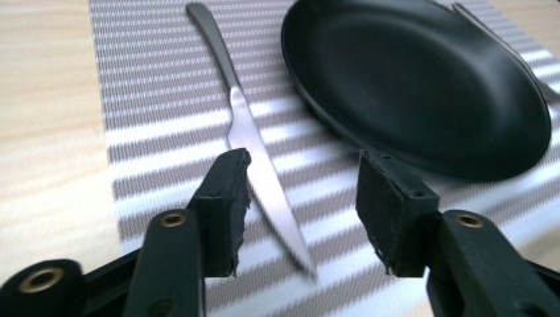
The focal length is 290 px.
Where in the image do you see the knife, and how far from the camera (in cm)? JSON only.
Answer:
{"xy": [255, 135], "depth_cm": 18.4}

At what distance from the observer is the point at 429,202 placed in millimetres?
72

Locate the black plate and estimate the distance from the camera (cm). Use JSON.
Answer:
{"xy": [423, 85], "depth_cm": 23.5}

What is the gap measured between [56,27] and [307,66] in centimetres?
18.3

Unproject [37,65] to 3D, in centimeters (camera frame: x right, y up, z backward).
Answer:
(-15.7, 6.0, -18.4)

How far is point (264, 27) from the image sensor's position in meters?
0.248

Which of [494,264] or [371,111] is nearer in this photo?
[494,264]

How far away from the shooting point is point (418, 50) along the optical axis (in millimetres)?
257

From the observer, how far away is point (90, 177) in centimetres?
15.3

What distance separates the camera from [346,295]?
14.5 centimetres

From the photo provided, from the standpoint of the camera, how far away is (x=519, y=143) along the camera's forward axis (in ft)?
0.656

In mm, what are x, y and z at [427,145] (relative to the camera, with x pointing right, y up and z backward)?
(102, 9, -199)

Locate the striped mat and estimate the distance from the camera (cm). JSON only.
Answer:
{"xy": [159, 119], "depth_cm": 17.9}

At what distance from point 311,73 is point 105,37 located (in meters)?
0.152

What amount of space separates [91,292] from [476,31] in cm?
32.9

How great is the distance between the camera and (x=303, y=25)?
22.8 centimetres

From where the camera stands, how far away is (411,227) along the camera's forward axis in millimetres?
74

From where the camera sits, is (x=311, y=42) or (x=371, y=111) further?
(x=311, y=42)

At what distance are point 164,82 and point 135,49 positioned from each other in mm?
39
